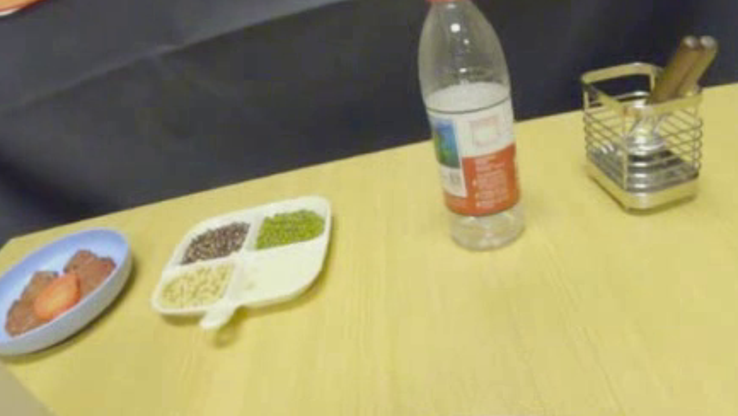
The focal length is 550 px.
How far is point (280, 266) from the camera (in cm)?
43.9
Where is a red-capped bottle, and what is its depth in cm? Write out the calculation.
Position in the image: (464, 60)
Edges: (429, 117), (510, 100)
Size in the image = sqrt((510 - 429)^2 + (117 - 100)^2) = 83 px
Real size ≈ 5.9 cm
Distance = focal length * real size / size in the image = 550 * 5.9 / 83 = 39.1 cm
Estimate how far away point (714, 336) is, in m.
0.298
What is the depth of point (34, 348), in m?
0.383
